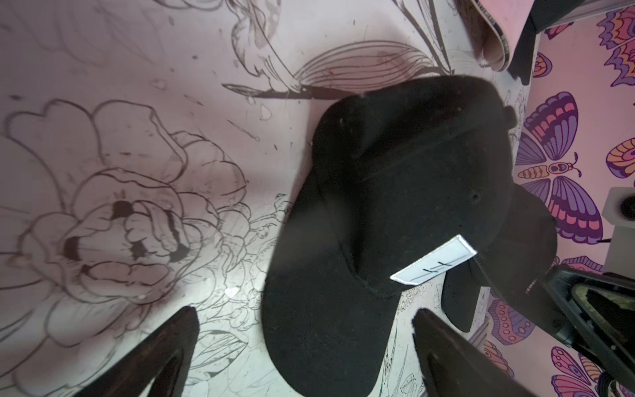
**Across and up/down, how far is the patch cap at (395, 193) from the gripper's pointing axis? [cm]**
Move 5.2 centimeters right and 3.0 centimeters up.

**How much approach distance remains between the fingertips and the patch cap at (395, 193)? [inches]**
2.1 inches in the pointing direction.

